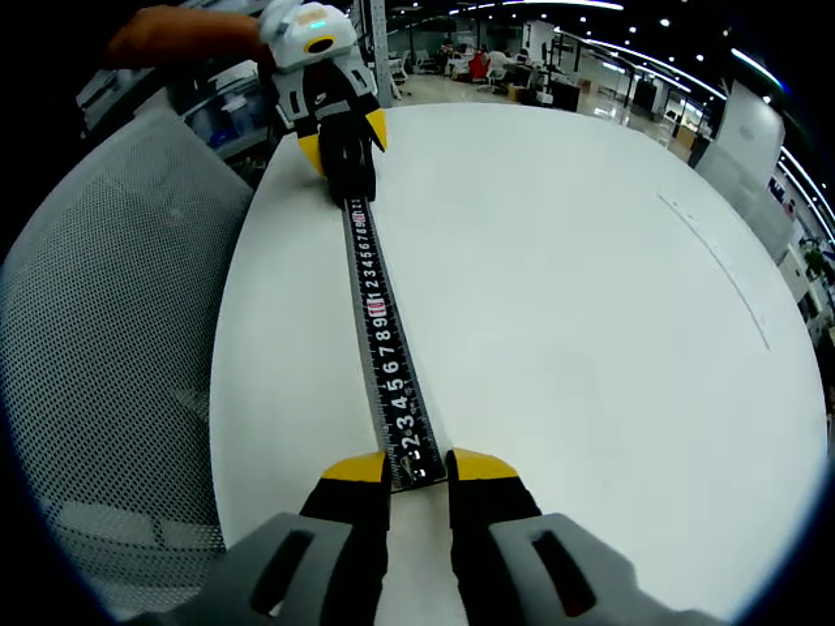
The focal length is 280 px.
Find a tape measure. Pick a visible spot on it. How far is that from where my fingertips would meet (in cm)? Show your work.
Where the fingertips would meet: pixel (430, 448), depth ≈ 12.5 cm
Tape measure: pixel (395, 401), depth ≈ 13.0 cm
Ahead = object depth - fingertip depth = 13.0 - 12.5 = 0.5 cm
Right of the fingertips ≈ -1.7 cm
Down from the fingertips ≈ -2.3 cm
Total distance = √(ahead² + right² + down²) = √(0.5² + (-1.7)² + (-2.3)²) = 2.9 cm
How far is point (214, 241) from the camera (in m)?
0.233
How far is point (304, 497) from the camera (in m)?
0.113
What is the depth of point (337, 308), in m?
0.177
